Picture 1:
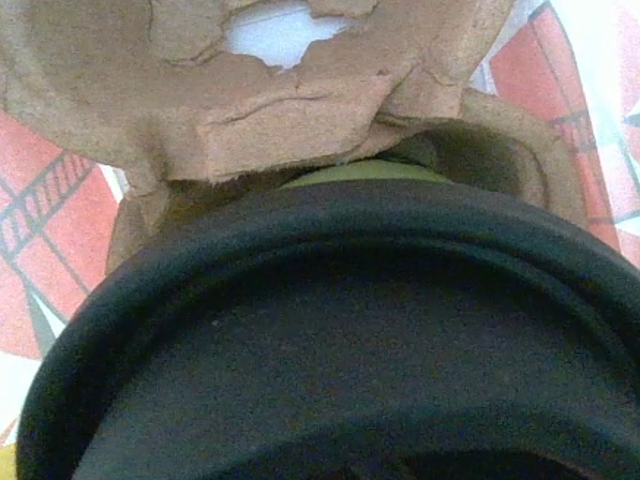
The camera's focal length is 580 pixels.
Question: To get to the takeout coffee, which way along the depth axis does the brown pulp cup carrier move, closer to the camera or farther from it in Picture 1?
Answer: closer

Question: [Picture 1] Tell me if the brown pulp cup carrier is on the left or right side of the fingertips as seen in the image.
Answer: left

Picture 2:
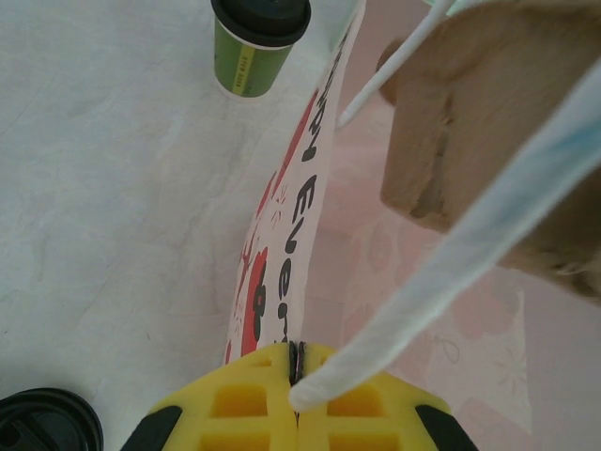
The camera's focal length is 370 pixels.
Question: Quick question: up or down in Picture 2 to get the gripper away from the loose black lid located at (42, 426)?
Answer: up

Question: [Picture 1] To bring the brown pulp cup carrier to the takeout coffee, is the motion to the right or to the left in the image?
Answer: right

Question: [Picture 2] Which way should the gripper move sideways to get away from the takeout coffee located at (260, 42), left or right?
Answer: right

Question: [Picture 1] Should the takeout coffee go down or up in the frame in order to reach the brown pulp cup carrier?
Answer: up

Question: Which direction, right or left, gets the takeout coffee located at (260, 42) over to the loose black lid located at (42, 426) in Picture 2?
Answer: left

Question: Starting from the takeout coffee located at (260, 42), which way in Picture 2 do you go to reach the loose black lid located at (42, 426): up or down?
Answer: down

